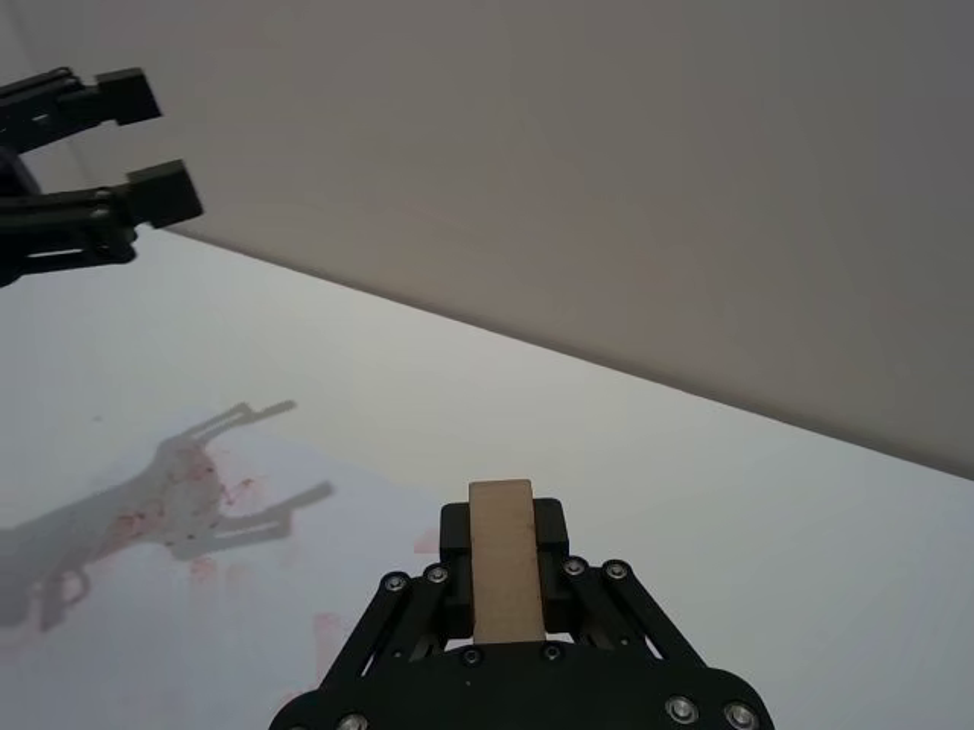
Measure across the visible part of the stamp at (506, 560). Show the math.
True span ≈ 1.7 cm
Edges: (471, 563), (538, 559)
Span in pixels = √((538 - 471)² + (563 - 559)²) = 67 px
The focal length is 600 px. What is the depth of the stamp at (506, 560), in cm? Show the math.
Distance from the camera = focal length × true span / span in pixels = 600 × 1.7 / 67 = 15.2 cm
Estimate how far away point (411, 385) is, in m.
0.407
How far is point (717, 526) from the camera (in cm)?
31.0
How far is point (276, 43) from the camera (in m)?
0.408
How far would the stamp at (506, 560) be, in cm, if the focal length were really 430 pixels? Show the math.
Distance from the camera = focal length × true span / span in pixels = 430 × 1.7 / 67 = 10.9 cm
